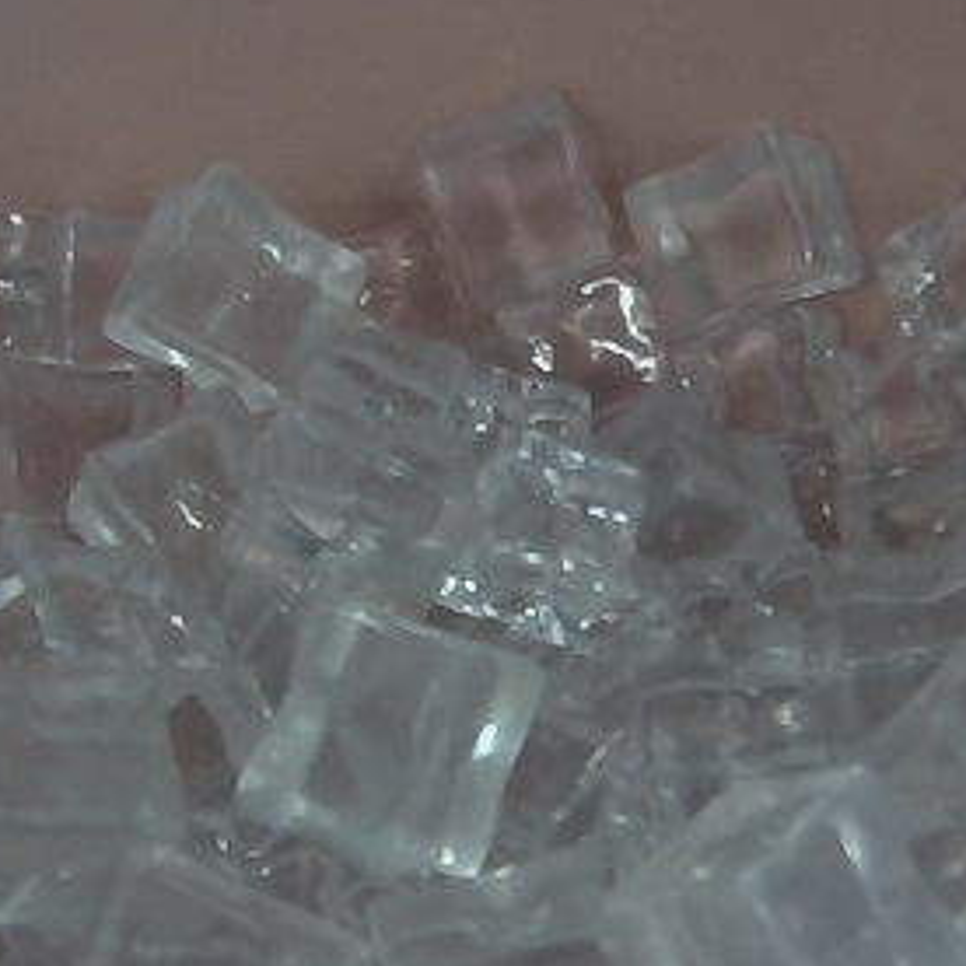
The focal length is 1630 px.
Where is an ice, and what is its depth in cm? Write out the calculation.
Pixel: (229, 295)
Opposite edges: (146, 232), (310, 351)
Span in pixels = √((310 - 146)² + (351 - 232)²) = 203 px
Real span ≈ 2.6 cm
Distance = focal length × real span / span in pixels = 1630 × 2.6 / 203 = 20.9 cm
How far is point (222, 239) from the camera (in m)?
0.207
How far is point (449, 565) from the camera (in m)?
0.195
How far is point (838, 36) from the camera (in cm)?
21.8
